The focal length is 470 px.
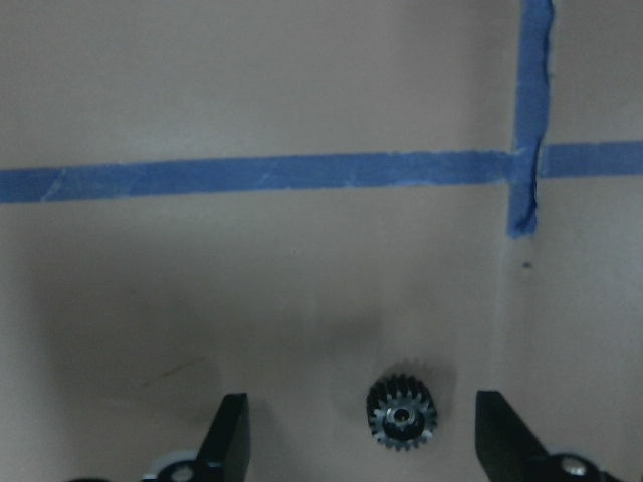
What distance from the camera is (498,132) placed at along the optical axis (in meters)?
0.136

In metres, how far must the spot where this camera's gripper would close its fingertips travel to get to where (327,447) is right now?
0.017

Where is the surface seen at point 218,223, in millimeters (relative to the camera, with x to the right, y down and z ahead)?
(-32, -6, 141)

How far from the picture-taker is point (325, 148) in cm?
13.6

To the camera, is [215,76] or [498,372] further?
[498,372]

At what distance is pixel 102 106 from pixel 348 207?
0.076 metres

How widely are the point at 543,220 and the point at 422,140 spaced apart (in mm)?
45

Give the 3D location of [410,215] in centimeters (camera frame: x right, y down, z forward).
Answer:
(2.6, -0.8, 14.1)

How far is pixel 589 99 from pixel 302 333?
110 mm

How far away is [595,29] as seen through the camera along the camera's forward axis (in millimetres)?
129

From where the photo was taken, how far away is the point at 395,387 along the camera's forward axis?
0.152 meters

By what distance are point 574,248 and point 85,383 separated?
0.163 metres

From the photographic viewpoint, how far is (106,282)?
14.6cm

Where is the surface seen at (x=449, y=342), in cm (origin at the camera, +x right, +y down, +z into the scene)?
(4.1, 3.3, 15.1)

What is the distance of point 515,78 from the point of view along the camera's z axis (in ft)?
0.433

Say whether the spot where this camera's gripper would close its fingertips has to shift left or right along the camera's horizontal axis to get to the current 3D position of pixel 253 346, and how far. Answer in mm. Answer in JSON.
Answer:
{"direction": "left", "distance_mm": 35}

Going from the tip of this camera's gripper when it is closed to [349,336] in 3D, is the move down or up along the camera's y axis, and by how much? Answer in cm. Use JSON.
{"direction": "up", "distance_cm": 2.7}

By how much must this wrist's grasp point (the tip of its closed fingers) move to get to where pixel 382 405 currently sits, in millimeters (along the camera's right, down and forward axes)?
(6, -5, -10)

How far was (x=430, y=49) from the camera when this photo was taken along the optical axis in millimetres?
130

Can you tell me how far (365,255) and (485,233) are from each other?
0.037 m

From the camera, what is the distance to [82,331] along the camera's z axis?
149 millimetres

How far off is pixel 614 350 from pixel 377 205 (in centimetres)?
9.3

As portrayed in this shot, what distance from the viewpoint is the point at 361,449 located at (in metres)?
0.161
